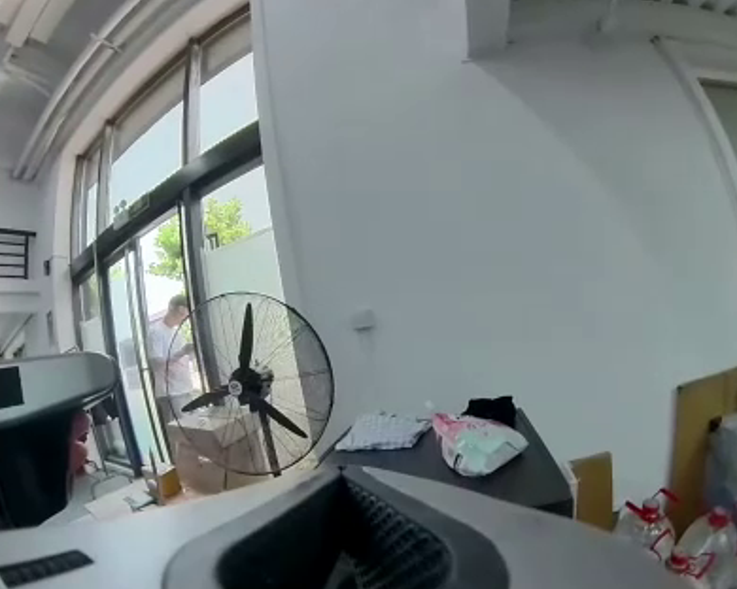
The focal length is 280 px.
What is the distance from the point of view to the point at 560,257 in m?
1.165

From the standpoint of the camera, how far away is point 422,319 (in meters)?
1.343

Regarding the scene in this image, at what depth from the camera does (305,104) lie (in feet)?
5.164

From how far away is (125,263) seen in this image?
264.4 centimetres

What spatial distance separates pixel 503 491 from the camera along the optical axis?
0.469m

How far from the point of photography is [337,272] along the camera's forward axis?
4.856ft

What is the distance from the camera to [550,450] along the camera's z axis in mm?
1133

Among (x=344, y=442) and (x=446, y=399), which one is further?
(x=446, y=399)

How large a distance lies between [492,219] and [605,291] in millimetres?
602

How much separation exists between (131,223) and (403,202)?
2995 mm

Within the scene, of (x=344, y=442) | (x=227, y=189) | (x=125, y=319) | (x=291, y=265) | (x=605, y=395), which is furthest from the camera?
(x=125, y=319)

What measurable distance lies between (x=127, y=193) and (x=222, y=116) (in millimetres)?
1708

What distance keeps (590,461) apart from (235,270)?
257.1 cm

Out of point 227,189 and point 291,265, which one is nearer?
point 291,265

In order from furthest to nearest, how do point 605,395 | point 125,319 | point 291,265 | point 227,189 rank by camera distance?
point 125,319 → point 227,189 → point 291,265 → point 605,395

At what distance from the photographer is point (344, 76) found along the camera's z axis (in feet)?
4.914

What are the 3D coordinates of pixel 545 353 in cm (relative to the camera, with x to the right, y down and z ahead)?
(79.8, 24.6, 117.1)

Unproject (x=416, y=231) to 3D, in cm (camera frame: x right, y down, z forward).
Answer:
(22.9, -30.2, 136.3)

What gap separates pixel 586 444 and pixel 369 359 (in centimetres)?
115.9

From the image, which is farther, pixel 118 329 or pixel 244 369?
pixel 118 329

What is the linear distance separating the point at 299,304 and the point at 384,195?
2.368 feet

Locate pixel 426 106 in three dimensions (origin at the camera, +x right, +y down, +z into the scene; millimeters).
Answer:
(303, -962, 1357)

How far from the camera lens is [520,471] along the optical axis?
53.2 cm
